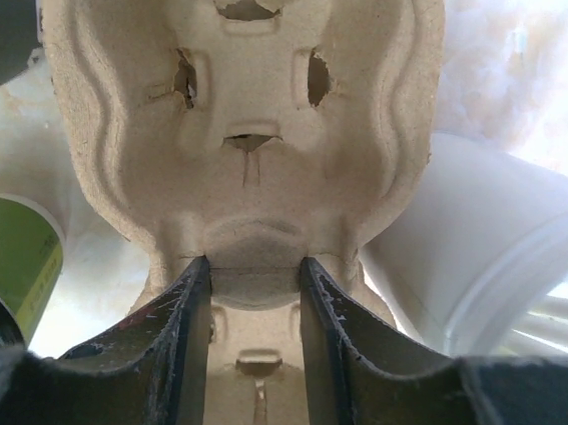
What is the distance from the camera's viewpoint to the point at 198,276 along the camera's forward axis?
0.392 feet

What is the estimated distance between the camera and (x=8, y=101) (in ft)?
0.74

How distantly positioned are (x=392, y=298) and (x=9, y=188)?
0.22 meters

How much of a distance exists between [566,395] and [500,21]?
272 millimetres

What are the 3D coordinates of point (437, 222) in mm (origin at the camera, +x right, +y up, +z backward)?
(64, -4, -184)

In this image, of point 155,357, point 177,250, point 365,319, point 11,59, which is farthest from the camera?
point 11,59

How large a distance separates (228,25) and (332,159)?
5.9 cm

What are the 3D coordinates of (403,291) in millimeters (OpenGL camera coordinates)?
(51, -34, -189)

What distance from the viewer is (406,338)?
3.23 inches

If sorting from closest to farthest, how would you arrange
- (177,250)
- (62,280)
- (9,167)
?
(177,250), (9,167), (62,280)

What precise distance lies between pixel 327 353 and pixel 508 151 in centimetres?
25.4

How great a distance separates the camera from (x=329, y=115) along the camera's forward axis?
0.515 feet

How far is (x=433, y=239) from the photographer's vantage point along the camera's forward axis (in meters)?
0.18

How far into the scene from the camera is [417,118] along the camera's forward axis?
0.407 ft

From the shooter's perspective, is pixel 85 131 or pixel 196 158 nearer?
pixel 85 131

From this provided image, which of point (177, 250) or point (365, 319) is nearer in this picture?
point (365, 319)

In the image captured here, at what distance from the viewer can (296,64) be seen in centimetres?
15.5

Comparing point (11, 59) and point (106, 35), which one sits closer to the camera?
point (106, 35)

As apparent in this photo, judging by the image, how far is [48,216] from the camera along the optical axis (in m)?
0.25

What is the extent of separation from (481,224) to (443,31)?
0.08 meters

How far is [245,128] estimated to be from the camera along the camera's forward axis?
0.534 feet

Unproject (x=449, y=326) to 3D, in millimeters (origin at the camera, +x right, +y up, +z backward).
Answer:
(58, -40, -153)

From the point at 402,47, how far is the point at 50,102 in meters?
0.20
